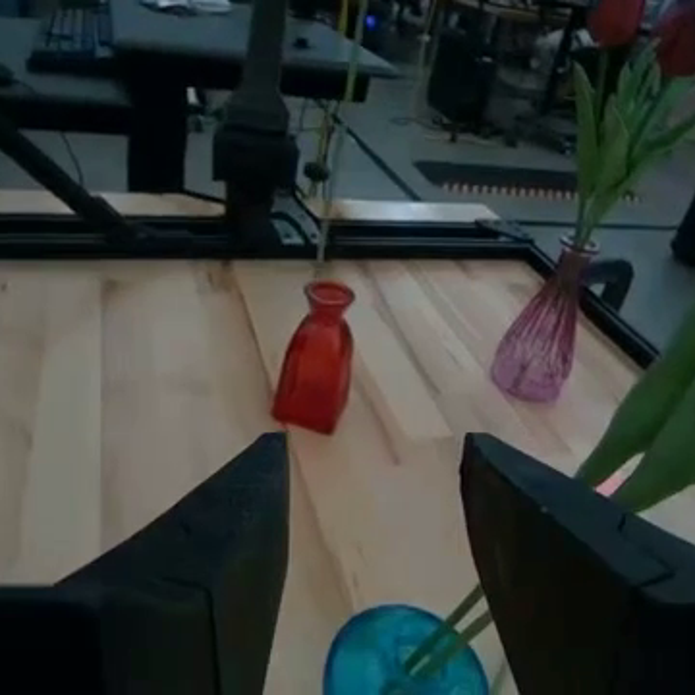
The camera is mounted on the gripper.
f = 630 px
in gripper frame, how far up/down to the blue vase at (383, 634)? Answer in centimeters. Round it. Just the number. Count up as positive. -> -15
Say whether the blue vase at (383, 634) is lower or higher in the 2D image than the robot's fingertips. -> Lower.
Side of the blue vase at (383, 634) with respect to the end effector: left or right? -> right
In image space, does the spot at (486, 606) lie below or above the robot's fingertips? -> Below.
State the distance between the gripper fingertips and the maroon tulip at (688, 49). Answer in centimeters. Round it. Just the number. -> 39
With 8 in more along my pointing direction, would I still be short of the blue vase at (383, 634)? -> No.
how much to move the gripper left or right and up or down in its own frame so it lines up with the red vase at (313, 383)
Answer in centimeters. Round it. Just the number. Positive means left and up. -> [+2, -13]
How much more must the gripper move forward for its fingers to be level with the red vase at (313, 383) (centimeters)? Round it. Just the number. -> 34
